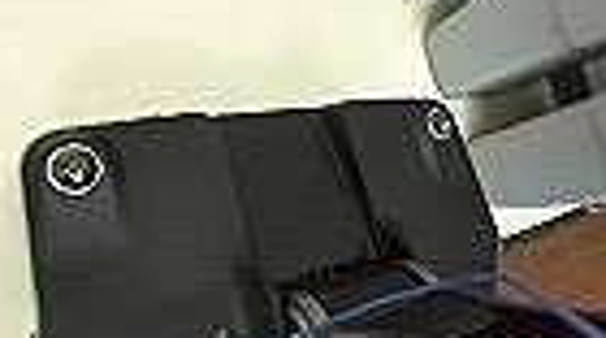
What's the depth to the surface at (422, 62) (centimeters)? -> 104.8
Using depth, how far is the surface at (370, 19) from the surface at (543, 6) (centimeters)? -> 37.2
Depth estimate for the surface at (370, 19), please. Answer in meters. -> 1.022
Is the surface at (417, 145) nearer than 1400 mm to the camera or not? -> Yes.
